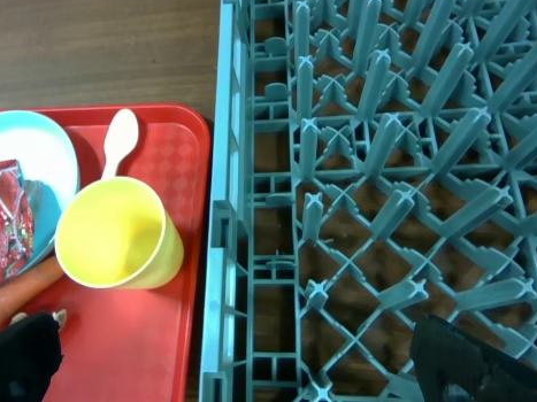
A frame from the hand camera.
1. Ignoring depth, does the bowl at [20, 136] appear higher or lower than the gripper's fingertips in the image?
higher
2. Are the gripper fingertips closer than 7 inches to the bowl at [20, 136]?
no
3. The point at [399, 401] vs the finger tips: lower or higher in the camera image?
lower
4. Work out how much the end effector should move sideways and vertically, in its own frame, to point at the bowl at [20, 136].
8.9 inches left and 1.3 inches down
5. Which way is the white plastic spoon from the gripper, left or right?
left
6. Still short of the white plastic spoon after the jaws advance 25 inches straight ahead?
no
